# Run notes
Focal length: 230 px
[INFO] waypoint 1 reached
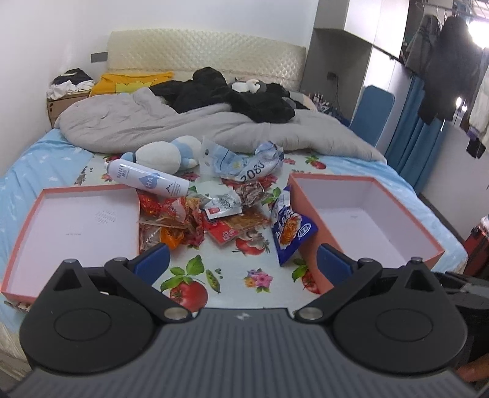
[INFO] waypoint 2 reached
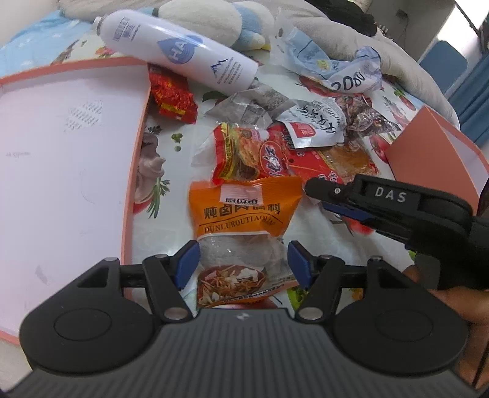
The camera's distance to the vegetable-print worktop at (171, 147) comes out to 0.23 m.
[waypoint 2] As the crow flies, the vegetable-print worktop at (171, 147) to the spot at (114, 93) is 0.12 m.
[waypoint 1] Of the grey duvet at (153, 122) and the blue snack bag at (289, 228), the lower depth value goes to the blue snack bag.
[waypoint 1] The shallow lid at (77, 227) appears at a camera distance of 0.43 m.
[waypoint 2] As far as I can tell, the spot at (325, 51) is 0.46 m from the camera.
